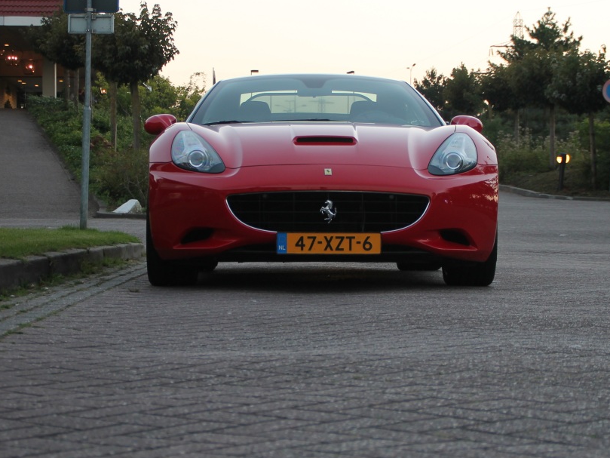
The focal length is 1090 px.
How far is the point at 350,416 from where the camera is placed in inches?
123

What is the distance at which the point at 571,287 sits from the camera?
7042mm

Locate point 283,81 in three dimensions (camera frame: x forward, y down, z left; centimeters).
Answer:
(806, -109, 16)

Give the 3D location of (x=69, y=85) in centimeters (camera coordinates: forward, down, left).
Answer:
(4606, -604, 991)

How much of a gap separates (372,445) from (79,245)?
6273 millimetres

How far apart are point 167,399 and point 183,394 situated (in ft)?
0.29

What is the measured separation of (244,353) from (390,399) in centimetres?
101

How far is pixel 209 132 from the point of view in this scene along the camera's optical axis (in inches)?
271

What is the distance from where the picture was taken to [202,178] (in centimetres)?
657

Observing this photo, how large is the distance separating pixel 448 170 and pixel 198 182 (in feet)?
5.04

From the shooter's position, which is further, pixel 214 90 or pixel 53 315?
pixel 214 90

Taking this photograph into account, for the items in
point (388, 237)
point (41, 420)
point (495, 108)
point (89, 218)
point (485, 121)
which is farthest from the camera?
point (485, 121)

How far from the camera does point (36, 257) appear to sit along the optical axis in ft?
23.7

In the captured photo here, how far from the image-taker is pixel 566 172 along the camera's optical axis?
32.9 meters

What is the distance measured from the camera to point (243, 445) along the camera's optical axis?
2805 millimetres

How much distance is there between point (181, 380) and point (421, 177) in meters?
3.24

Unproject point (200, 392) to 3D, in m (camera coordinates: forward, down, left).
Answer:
(3.46, 0.52, 0.33)

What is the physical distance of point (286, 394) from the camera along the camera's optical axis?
3.43 m

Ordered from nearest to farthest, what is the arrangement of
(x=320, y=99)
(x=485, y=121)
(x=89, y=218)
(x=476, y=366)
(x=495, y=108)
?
(x=476, y=366) → (x=320, y=99) → (x=89, y=218) → (x=495, y=108) → (x=485, y=121)

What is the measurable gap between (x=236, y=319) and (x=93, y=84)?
5377 centimetres

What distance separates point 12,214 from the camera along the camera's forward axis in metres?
19.2

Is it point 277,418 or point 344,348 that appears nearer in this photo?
point 277,418
